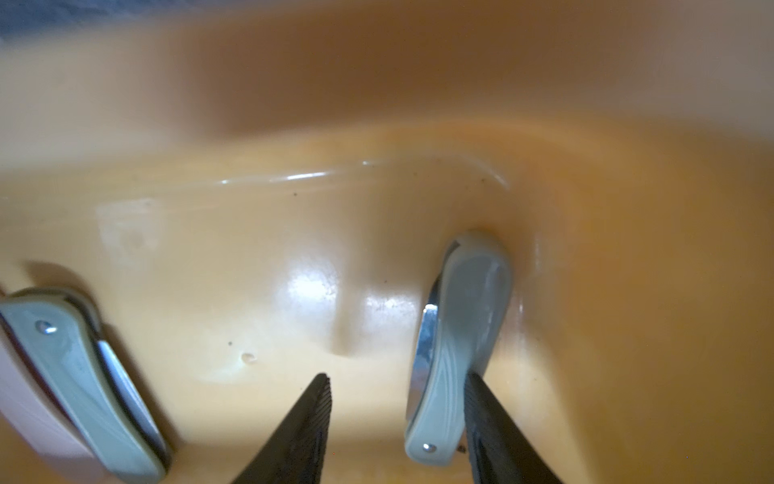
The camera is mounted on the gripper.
Input: In the wrist view, how should the gripper be shifted to sit in line with the storage box at x=251, y=251? Roughly is fine.
Output: Left by 0.05 m / up by 0.04 m
Input: Give the lateral move that would center the gripper on the grey-green fruit knife at x=456, y=344. Roughly is fine.
Output: Right by 0.02 m
Input: Would a 0.03 m advance of the TCP along its approach vector fall short of the storage box at x=251, y=251?
Output: No
